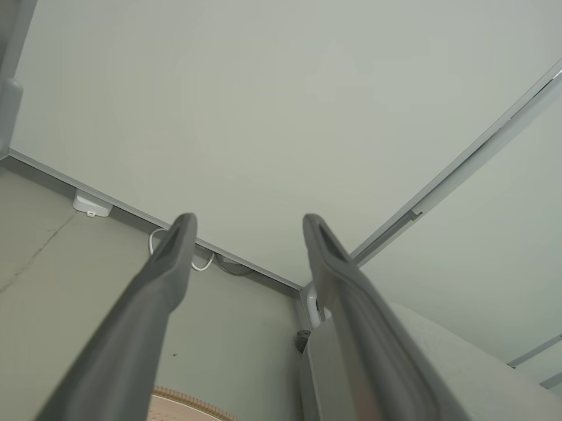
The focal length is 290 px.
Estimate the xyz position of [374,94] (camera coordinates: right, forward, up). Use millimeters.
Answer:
(212, 653, 263)

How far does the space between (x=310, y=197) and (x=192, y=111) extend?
0.375 m

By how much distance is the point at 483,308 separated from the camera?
112.2cm

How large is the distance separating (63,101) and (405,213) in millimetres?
920

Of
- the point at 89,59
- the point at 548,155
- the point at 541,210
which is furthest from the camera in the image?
the point at 541,210

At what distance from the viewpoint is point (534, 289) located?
107.8cm

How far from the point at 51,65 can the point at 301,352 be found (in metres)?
0.968

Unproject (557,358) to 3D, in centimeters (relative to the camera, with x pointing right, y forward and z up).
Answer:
(114.4, 120.7, -61.2)

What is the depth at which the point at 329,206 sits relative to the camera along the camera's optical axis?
81.3 centimetres

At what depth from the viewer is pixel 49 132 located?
61.4 cm

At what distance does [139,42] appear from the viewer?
0.541m

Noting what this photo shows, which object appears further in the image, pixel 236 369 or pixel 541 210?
pixel 541 210

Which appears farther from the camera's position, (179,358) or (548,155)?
(548,155)

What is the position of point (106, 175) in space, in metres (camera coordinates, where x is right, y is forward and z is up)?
(-0.439, 0.688, 0.088)

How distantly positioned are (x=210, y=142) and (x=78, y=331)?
480 mm

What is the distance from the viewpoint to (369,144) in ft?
2.365

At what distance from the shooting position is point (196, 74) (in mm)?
587

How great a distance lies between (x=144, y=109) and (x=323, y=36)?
0.414m

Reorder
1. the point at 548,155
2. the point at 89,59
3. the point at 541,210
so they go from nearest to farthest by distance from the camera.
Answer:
the point at 89,59 < the point at 548,155 < the point at 541,210

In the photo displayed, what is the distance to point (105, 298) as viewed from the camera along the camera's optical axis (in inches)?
23.69

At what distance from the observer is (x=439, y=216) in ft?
2.842

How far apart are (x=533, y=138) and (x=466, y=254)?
1.286 ft

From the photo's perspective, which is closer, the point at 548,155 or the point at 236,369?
the point at 236,369
